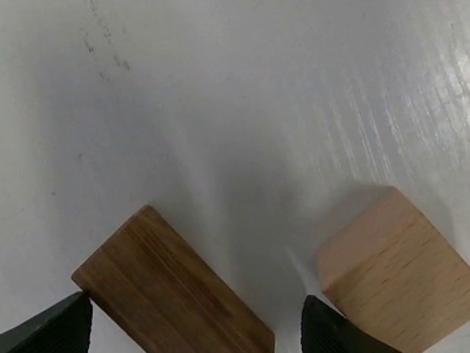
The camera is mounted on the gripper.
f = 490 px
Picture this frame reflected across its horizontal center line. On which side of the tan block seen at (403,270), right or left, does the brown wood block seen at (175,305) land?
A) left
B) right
A)
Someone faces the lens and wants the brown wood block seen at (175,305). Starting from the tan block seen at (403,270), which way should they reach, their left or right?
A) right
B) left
A)
